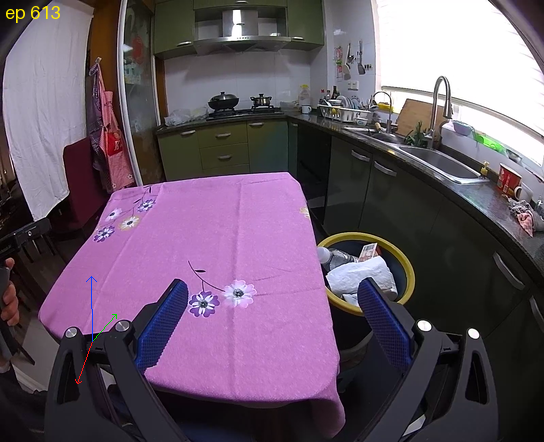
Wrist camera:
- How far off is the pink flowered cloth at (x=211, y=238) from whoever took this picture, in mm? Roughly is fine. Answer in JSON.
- {"value_mm": 407}
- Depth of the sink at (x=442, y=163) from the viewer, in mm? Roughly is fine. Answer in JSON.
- {"value_mm": 736}
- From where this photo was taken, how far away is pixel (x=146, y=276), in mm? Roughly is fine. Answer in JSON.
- {"value_mm": 320}
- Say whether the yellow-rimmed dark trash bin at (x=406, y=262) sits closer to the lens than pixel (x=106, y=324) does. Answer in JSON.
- {"value": false}
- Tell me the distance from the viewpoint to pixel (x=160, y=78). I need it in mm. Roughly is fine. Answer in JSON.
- {"value_mm": 1600}
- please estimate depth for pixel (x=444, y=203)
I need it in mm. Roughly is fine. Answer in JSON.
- {"value_mm": 464}
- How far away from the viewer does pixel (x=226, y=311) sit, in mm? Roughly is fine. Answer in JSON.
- {"value_mm": 271}
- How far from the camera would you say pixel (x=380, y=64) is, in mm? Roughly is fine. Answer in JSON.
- {"value_mm": 1102}
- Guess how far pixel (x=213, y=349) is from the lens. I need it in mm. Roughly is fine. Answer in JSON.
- {"value_mm": 223}
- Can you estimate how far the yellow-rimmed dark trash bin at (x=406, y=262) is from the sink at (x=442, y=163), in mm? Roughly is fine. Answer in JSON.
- {"value_mm": 748}
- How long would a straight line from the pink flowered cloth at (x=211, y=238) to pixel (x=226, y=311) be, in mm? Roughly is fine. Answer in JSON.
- {"value_mm": 174}
